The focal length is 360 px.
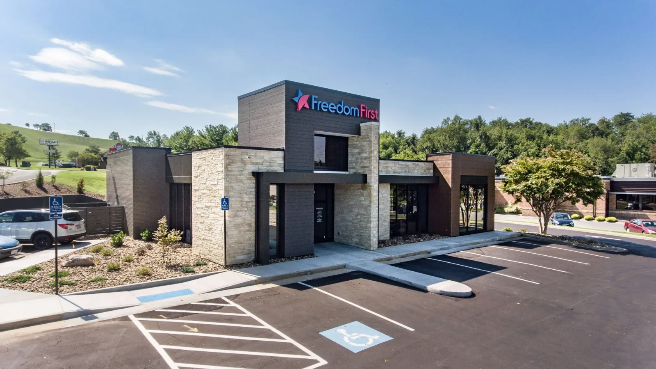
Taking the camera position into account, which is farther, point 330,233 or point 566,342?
point 330,233

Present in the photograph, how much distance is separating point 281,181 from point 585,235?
886 inches

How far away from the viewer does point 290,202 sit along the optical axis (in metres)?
15.2

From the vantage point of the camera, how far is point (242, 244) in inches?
551

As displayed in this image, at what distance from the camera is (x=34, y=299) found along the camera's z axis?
9.97 m

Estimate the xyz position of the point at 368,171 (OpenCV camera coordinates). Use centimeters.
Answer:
(195, -61, 1730)

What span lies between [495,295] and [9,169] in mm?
59700

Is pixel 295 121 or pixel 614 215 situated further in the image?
pixel 614 215

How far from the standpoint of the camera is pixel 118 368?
6664 millimetres

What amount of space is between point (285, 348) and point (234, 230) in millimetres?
6977

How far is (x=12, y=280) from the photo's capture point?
11344mm

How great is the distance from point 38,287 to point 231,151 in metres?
7.30

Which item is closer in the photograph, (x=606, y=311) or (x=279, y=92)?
(x=606, y=311)

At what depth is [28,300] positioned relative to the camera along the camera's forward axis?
32.3 ft

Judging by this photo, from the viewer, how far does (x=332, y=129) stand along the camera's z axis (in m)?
16.8

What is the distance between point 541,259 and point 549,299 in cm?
616

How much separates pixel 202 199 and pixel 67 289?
18.6 ft

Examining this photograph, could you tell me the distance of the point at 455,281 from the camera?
12.5m

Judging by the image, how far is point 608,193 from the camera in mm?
38719

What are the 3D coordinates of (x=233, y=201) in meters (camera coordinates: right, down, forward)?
(-3.64, 0.66, 13.80)

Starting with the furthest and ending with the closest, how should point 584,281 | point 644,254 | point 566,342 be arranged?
point 644,254
point 584,281
point 566,342

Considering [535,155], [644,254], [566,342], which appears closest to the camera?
[566,342]

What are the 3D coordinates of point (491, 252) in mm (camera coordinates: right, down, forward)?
(8209, 3411, 17969)
